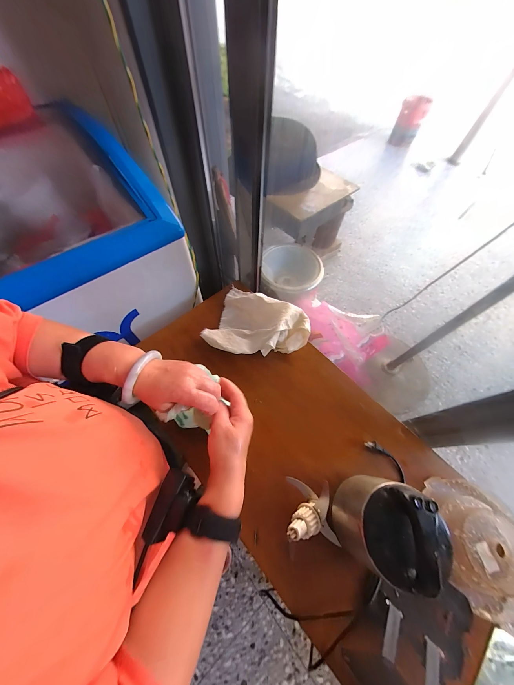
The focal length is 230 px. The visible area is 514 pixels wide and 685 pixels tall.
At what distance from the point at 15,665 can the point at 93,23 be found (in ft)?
3.007

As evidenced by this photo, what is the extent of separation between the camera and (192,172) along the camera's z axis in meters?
0.853

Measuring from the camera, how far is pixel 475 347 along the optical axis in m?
1.470

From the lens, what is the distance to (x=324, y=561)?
43.6 cm

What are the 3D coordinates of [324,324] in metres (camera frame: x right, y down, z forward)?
(0.303, -0.082, 1.023)

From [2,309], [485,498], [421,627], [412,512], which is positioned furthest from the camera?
[485,498]

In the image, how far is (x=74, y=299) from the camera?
56.4 cm

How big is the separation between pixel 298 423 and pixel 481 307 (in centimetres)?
73.1

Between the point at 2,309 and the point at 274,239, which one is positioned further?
the point at 274,239

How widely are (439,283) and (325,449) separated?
1802 millimetres

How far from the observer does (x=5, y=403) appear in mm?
182

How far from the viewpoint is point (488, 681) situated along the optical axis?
63.6 cm

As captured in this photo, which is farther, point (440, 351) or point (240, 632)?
point (440, 351)

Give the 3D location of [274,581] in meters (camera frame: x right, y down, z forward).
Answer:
(0.034, 0.460, 0.437)

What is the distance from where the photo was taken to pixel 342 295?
1712 mm

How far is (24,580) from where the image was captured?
0.137m

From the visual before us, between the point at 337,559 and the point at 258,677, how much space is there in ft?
2.627

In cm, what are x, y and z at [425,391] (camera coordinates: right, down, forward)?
(93.3, 27.1, 125.9)

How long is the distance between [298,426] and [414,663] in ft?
1.341

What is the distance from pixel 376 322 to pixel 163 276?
888mm

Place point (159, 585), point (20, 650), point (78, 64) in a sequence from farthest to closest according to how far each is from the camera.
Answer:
point (78, 64)
point (159, 585)
point (20, 650)

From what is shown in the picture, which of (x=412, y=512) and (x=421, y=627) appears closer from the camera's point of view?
(x=412, y=512)

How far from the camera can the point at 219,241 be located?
1.071 meters
